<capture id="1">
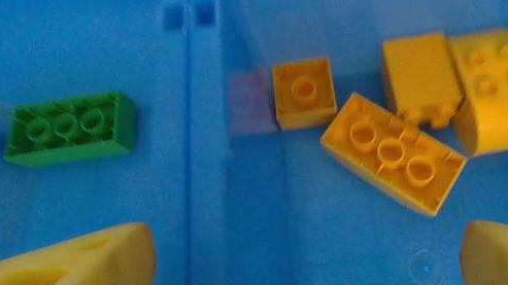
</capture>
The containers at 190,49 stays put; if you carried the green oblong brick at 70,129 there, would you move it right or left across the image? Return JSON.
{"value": "right"}

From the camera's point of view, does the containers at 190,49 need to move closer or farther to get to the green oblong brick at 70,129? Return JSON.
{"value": "farther"}

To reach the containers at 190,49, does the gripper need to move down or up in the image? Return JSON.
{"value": "up"}

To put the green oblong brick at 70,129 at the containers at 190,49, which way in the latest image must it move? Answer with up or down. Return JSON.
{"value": "up"}

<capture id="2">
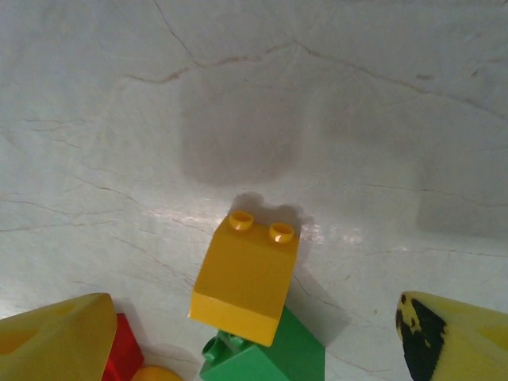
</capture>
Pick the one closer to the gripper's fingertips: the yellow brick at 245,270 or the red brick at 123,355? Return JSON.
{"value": "yellow brick"}

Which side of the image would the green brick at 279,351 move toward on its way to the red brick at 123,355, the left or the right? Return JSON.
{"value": "left"}

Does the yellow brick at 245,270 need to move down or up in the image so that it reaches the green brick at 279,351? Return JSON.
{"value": "down"}

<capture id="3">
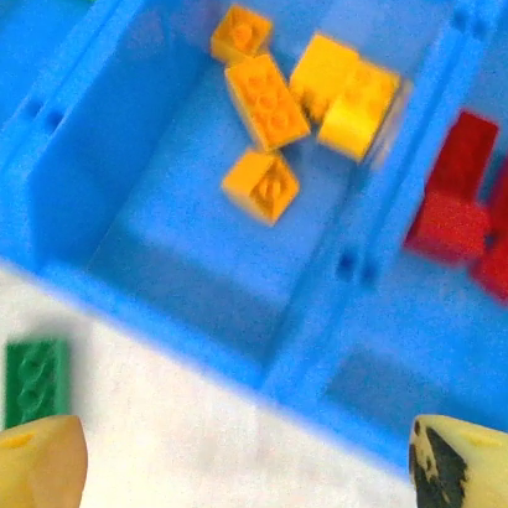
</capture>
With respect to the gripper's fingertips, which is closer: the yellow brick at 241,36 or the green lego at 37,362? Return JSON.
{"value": "green lego"}

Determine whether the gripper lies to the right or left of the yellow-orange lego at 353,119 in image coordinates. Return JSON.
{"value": "left"}

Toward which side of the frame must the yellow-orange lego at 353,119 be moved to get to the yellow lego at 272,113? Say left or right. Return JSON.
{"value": "left"}

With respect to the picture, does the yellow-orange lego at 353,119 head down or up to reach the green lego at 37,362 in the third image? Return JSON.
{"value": "down"}

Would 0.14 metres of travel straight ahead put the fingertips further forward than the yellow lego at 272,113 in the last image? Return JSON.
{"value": false}

